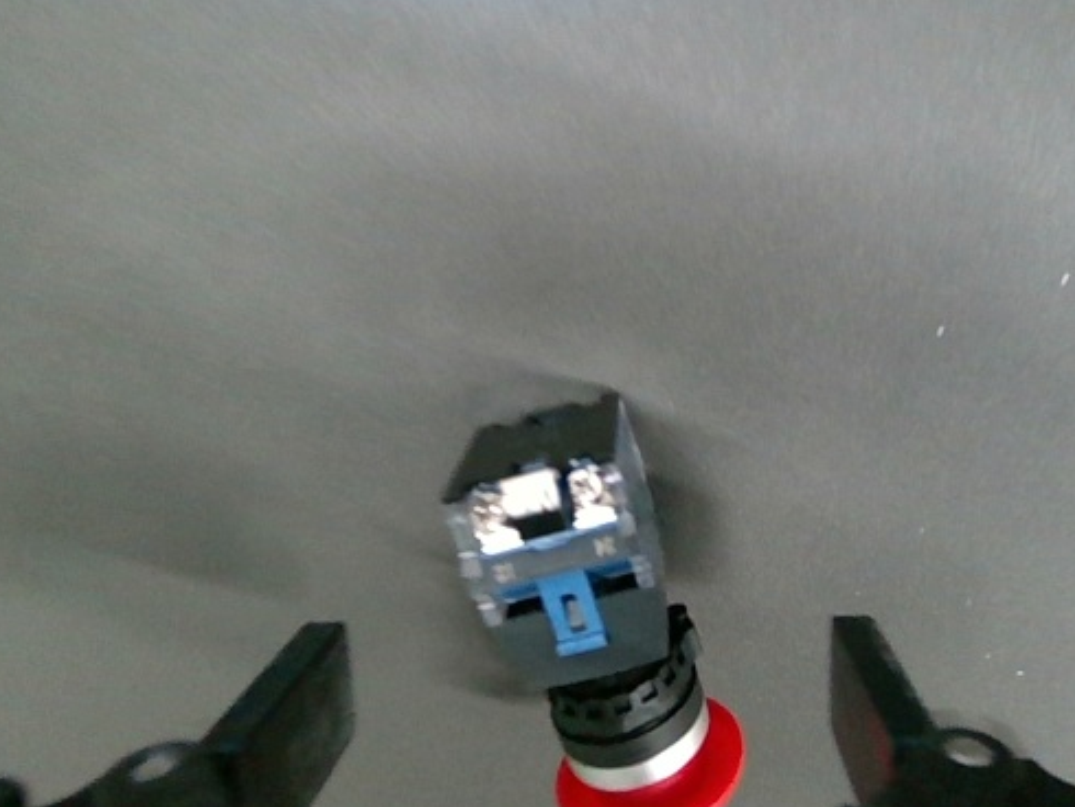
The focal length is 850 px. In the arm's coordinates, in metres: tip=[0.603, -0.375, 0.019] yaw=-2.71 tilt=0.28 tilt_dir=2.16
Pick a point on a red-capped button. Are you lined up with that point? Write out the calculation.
Red-capped button: pixel (600, 643)
Spot straight below the gripper: (594, 677)
Offset right in the image ≈ 0.002 m
Offset up in the image ≈ 0.019 m
Image right, in the arm's axes = (cos(yaw), sin(yaw)) = (cos(-2.71), sin(-2.71)) = (-0.908, -0.418)
Image up, in the arm's axes = (-sin(yaw), cos(yaw)) = (0.418, -0.908)
Move = offset right × image right + offset up × image up = 0.002 × (-0.908, -0.418) + 0.019 × (0.418, -0.908) = (0.006, -0.018) m
Target = tip + move = (0.603, -0.375) + (0.006, -0.018) = (0.609, -0.393) m
Length of the move = √(0.006² + (-0.018)²) = 0.019 m
Lined up (within 0.02 m)? 0.019 < 0.02, so yes
